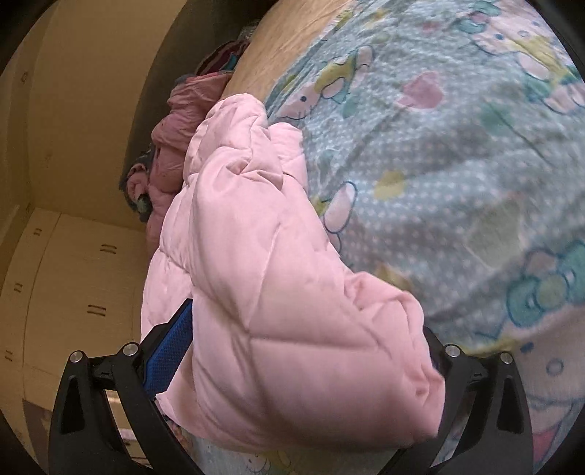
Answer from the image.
Of the two, the spot at (317,373) and the spot at (392,72), the one nearest the camera is the spot at (317,373).
Of the spot at (334,168) and the spot at (289,280), the one farther from the camera is the spot at (334,168).
The picture puts the spot at (395,193) at a depth of 11.4 cm.
The range from the camera to the spot at (233,330) is 8.4 cm.
The depth of the spot at (333,217) is 15.1 cm.
